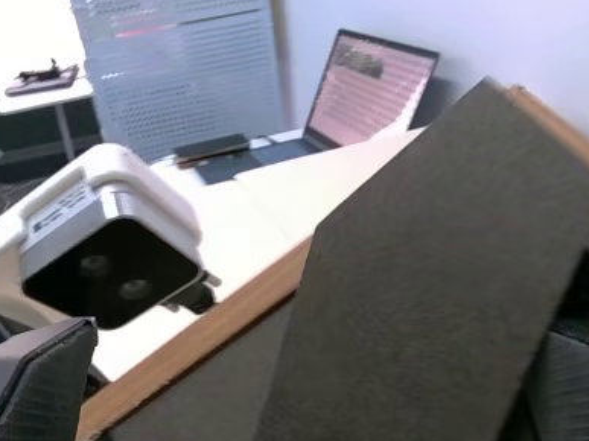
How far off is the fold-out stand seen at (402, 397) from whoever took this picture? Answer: about 0.096 m
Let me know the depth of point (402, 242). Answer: about 0.107 m
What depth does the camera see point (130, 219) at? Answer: about 0.147 m
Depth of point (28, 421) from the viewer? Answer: about 0.070 m
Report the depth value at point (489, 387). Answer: about 0.089 m
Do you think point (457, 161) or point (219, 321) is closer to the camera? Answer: point (457, 161)
